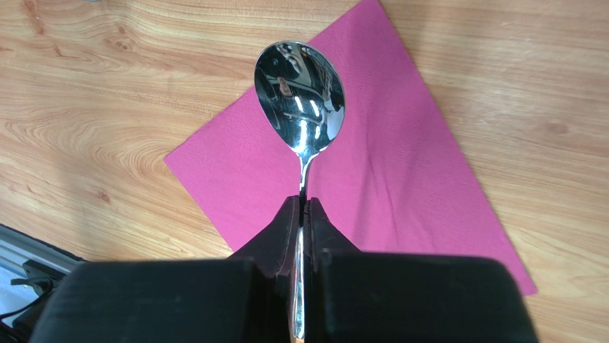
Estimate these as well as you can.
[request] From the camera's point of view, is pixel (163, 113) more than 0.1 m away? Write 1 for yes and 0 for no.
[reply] 1
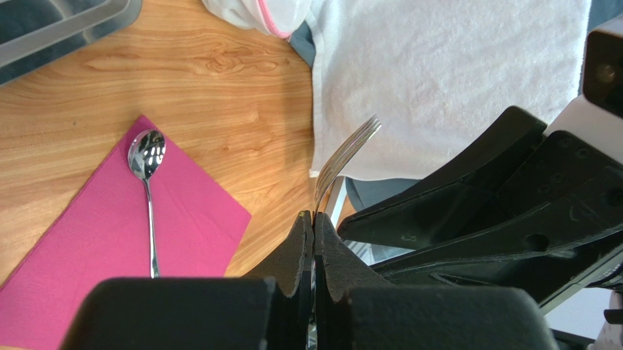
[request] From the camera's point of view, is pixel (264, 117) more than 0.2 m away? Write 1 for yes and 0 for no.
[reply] 1
